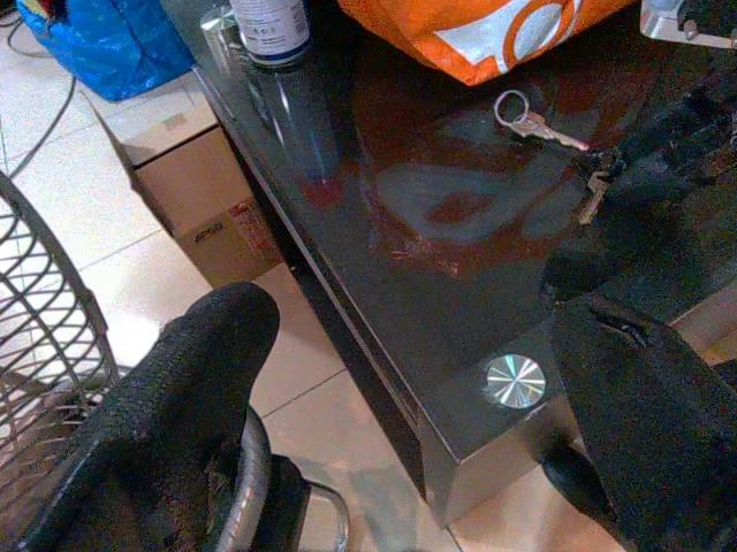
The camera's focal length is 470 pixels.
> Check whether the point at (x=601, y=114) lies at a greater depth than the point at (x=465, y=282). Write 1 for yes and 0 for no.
1
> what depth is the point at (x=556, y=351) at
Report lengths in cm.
10 centimeters.
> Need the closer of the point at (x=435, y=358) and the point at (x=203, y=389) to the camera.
The point at (x=203, y=389).
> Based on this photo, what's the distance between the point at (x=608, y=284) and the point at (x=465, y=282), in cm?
8 centimeters.
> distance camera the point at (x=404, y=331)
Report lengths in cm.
26 centimeters.
